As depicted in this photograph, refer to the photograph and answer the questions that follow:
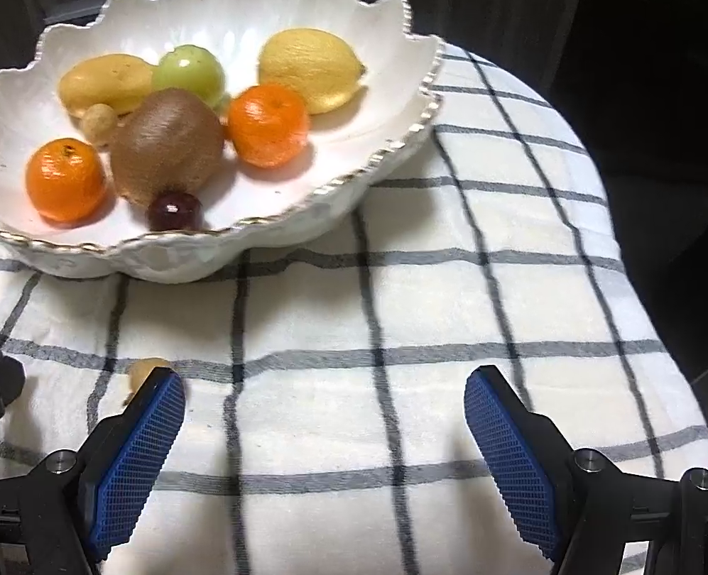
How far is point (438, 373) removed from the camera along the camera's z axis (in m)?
0.182

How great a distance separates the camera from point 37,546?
0.051 m

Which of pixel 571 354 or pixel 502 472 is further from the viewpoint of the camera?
pixel 571 354

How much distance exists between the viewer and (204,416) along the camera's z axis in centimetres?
16.5

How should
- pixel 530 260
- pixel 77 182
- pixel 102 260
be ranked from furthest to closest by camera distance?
1. pixel 530 260
2. pixel 77 182
3. pixel 102 260

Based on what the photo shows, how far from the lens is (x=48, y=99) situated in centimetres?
23.3

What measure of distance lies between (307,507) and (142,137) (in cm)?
17.6

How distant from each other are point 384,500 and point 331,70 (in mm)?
214

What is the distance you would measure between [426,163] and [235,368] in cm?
16.1

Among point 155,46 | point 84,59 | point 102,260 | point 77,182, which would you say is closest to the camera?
point 102,260

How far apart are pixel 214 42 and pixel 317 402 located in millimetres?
281

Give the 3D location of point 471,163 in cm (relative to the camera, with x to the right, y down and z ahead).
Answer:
(7.4, -7.5, 25.6)

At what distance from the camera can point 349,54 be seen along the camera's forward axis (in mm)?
227

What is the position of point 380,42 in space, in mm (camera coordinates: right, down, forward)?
(19, -155, 248)

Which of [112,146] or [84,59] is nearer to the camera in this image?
[112,146]

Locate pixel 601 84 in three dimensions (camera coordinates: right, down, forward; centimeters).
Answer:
(41.1, -31.9, 57.6)

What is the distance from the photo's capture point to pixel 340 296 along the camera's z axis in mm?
201

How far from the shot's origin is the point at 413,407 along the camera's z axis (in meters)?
0.173

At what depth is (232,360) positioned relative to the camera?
0.180m

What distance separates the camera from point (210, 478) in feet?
0.497

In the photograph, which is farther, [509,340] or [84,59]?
[84,59]

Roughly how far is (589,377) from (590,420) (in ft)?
0.070

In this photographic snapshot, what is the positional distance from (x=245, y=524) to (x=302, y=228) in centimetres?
11.4
